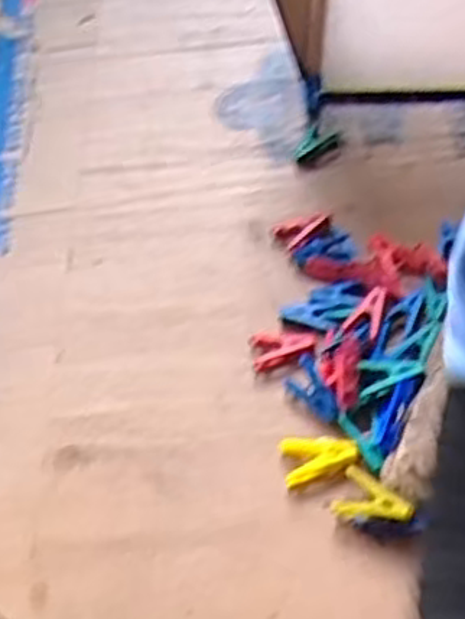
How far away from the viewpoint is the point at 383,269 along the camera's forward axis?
761mm

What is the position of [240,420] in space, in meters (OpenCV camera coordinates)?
(0.006, 0.086, 0.703)

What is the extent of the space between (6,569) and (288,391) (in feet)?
0.789

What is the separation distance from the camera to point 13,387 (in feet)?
2.417

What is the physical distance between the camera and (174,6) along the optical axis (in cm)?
99.7

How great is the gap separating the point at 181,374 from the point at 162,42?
0.419m

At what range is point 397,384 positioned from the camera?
0.668 metres

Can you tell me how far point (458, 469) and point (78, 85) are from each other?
0.726 metres

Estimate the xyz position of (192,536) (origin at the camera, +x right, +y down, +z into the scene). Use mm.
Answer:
(-28, 161, 647)

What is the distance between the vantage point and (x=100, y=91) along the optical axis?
0.950m

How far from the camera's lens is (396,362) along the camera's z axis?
0.686 m

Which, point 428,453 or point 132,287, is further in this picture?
point 132,287

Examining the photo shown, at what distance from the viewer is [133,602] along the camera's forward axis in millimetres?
621

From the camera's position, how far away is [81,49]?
997mm

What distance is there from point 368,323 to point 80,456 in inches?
9.71

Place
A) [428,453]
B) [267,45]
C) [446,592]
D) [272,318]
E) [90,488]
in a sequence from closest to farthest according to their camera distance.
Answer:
[446,592] → [428,453] → [90,488] → [272,318] → [267,45]

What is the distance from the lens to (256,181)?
852mm

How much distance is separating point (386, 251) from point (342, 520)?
0.245 metres

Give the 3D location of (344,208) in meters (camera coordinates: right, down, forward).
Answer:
(0.101, -0.091, 0.808)

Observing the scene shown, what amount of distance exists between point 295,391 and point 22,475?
0.216 m

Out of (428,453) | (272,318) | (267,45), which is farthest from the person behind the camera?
(267,45)

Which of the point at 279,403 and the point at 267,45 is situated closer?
the point at 279,403

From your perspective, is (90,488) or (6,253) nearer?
(90,488)
